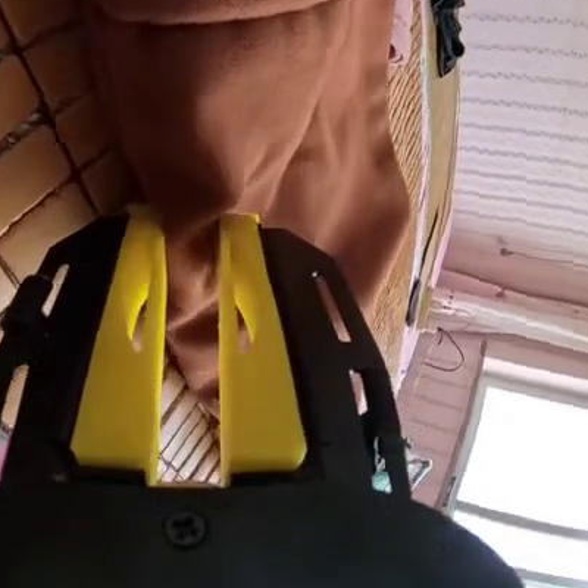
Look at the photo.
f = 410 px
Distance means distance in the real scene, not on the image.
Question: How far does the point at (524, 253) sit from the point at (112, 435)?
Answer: 8.4 ft

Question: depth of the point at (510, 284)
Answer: 7.9 ft

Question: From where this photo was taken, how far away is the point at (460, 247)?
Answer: 7.8 ft

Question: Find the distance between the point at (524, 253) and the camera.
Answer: 7.3 ft

